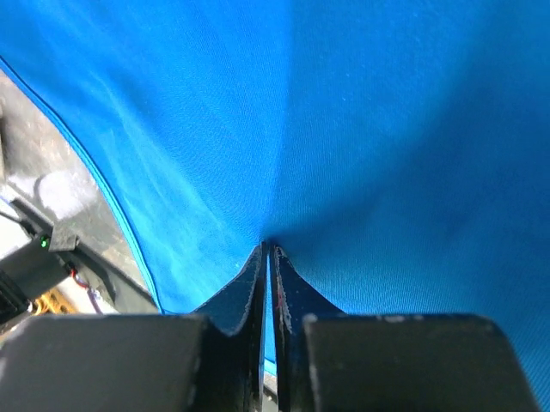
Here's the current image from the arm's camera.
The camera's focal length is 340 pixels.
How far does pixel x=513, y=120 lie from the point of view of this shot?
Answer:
Its depth is about 7.1 cm.
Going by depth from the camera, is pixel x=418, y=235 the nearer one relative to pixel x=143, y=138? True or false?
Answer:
True.
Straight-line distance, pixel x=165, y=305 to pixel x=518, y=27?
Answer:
Around 27.5 cm.
